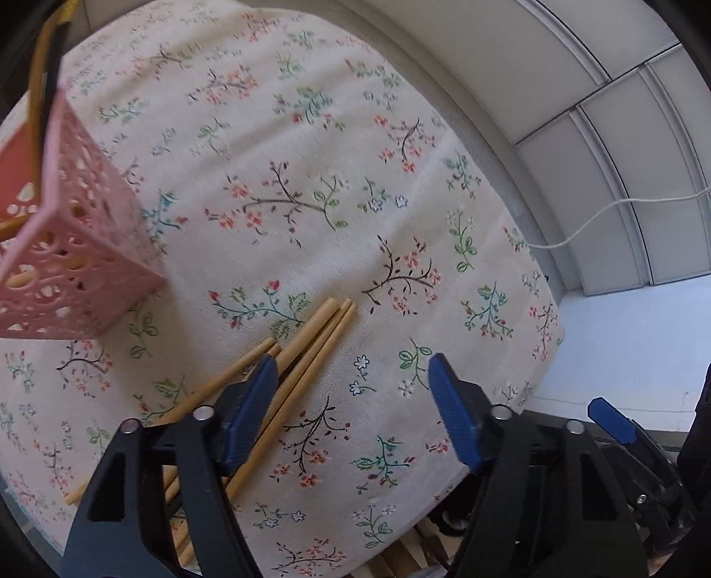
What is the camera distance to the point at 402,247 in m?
0.17

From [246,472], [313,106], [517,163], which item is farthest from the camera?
[517,163]

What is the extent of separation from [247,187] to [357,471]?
0.596 ft

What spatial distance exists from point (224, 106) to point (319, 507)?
275 millimetres

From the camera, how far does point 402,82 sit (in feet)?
0.64

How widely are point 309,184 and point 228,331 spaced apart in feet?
0.32

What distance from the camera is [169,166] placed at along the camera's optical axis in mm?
130

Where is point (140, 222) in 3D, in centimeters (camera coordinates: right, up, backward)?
(-12.1, 3.8, -11.5)

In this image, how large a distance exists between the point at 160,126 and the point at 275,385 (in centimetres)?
18.7

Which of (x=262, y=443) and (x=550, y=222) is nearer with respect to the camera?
(x=262, y=443)

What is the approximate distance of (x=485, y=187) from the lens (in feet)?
0.66

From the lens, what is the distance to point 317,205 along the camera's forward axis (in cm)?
15.6

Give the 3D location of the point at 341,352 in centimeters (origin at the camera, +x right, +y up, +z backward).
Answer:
(-0.8, -3.4, -14.9)

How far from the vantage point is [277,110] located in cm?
15.6

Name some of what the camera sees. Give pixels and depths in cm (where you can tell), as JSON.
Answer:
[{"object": "pink perforated basket", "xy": [85, 249]}, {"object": "cream floral cloth", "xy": [311, 134], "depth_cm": 16.1}]

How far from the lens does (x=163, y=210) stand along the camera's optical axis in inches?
5.01

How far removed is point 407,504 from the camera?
0.14 metres
